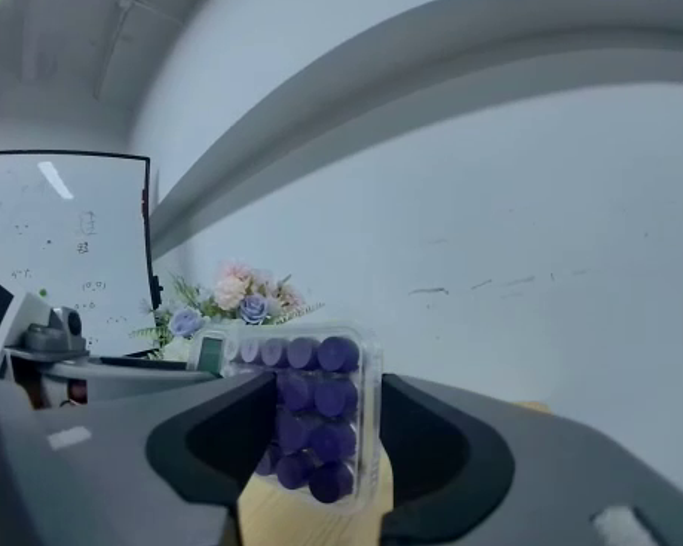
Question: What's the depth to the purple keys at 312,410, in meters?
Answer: The camera is 0.094 meters from the purple keys at 312,410.

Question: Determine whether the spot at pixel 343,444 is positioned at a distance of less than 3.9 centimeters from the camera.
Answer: no

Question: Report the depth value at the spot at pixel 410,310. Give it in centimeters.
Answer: About 46.1 centimeters.

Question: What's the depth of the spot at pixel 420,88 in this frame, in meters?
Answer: I'd say 0.387 meters.

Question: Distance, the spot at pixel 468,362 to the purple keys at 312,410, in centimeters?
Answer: Around 42.9 centimeters.

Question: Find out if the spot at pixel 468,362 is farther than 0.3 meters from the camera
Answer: yes

